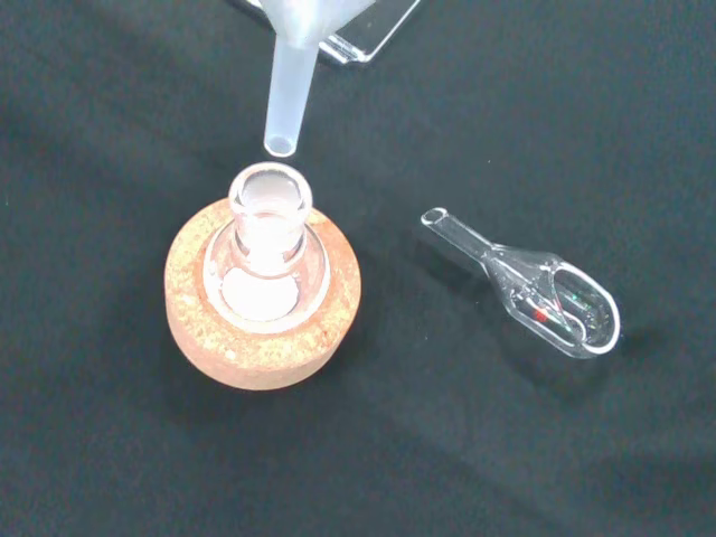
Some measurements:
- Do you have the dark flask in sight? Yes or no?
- no
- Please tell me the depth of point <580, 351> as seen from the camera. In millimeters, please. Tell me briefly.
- Depth: 323 mm.
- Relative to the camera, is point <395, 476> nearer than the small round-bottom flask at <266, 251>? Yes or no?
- no
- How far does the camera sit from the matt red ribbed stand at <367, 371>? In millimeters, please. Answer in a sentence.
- I can't find the matt red ribbed stand in this picture.
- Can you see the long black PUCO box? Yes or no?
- no
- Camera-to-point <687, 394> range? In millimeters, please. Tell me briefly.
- Depth: 336 mm.
